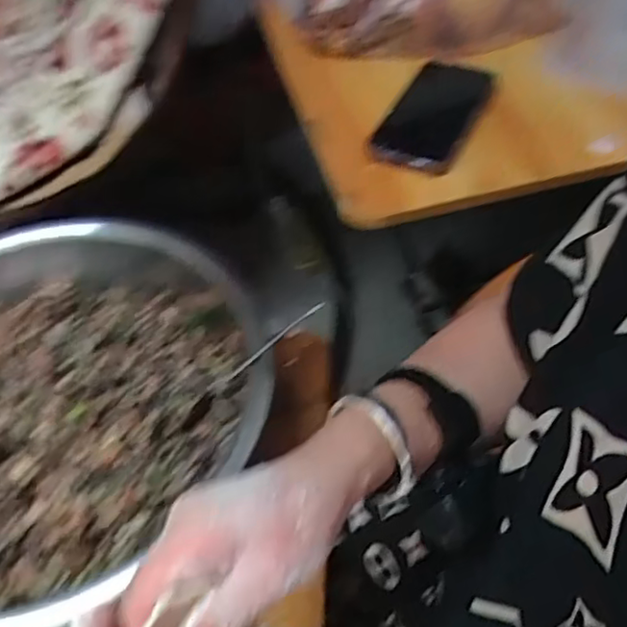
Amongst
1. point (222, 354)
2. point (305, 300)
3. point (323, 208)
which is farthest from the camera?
point (323, 208)

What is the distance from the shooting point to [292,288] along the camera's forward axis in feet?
4.321

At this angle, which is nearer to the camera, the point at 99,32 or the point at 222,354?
the point at 222,354

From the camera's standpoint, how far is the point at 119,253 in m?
0.684

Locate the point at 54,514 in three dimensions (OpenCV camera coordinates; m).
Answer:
(-0.192, 0.149, 0.487)

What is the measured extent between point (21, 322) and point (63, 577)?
239 millimetres

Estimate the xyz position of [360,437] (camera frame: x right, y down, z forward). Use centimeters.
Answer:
(2.5, 6.7, 35.9)

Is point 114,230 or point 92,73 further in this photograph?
point 92,73

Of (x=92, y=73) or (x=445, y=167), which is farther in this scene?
(x=92, y=73)

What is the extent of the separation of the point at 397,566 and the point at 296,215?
0.976m

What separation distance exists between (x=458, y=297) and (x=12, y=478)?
825mm

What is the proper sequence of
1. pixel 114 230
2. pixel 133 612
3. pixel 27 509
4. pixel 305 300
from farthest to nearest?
pixel 305 300
pixel 114 230
pixel 27 509
pixel 133 612

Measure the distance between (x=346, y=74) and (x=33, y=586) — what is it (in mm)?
568

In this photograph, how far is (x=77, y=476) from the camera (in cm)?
50.1

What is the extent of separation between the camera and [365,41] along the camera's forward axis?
2.204ft

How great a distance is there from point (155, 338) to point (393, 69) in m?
0.367

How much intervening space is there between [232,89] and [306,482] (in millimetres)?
1045

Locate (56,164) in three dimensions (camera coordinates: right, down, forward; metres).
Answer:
(-0.297, -0.172, 0.762)

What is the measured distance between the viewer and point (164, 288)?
0.706 metres

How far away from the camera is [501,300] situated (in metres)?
0.467

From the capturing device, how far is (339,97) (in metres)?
0.726

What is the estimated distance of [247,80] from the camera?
1240 millimetres

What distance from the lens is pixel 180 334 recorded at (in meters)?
0.620
